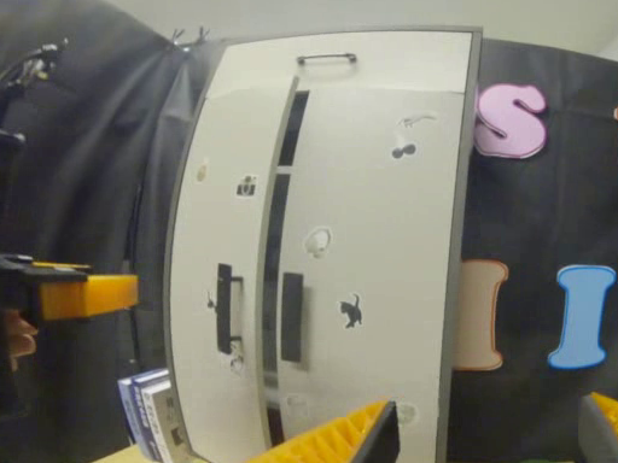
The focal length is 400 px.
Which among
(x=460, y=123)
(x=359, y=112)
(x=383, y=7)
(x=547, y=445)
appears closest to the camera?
(x=460, y=123)

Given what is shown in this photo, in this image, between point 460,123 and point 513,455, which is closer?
point 460,123

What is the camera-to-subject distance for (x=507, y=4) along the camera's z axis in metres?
1.857

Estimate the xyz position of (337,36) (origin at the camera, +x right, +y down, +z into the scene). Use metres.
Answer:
(0.015, -0.419, 0.670)

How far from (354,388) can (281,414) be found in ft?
0.502

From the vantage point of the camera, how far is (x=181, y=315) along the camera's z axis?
0.687 meters

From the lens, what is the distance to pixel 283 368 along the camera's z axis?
2.008 ft

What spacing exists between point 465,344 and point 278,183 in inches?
23.50

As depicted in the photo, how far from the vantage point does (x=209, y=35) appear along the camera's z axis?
1.254 metres

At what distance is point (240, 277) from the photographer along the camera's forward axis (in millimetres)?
640

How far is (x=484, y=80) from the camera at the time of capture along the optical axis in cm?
89.4

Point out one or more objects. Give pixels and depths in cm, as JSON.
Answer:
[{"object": "cabinet", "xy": [361, 258], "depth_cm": 58.0}]

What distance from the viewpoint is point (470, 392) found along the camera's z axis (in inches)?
32.31

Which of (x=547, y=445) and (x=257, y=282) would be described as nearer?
(x=257, y=282)

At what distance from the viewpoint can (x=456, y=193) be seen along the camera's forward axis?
54.0 centimetres

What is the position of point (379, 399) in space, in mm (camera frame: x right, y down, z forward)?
(89, 295, 549)

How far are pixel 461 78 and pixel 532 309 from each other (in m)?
0.621

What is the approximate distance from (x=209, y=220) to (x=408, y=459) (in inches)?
22.29
